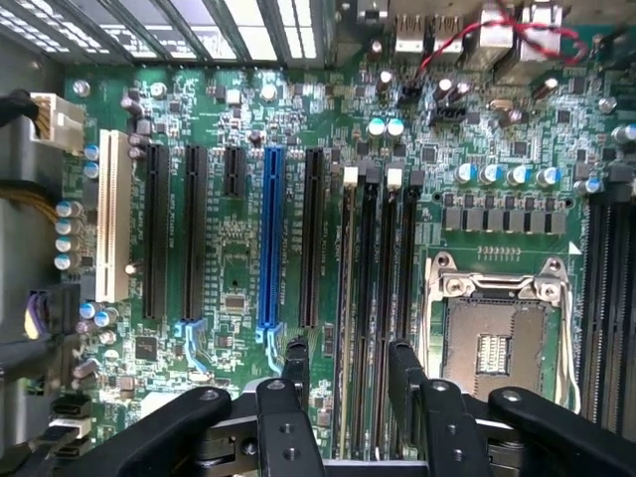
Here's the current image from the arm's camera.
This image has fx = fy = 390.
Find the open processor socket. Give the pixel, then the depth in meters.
(497, 343), 0.199 m

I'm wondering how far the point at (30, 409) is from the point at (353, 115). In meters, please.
0.228 m

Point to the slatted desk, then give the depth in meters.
can't see any slatted desk

